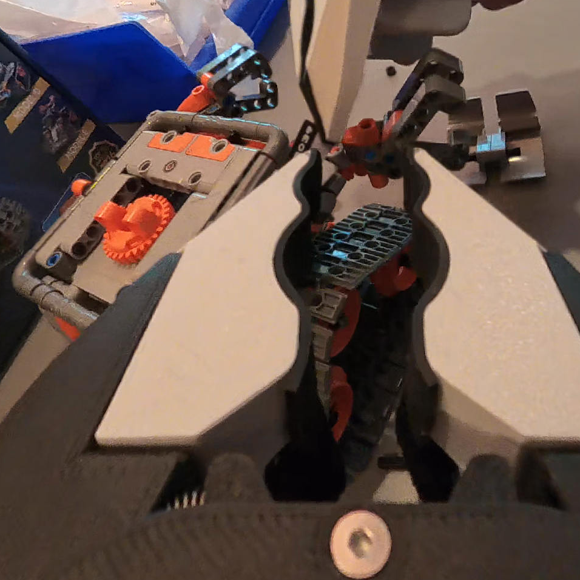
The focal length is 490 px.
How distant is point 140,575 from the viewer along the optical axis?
0.056 metres

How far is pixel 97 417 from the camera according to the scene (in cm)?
7.4

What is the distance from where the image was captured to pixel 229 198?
0.174m

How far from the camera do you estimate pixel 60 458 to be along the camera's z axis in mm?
70

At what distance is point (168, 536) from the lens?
0.058 m

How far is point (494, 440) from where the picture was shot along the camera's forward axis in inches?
2.56

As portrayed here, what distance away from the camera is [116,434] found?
0.072 m

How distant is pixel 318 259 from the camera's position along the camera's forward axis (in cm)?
19.8

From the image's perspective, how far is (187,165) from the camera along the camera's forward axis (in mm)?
194
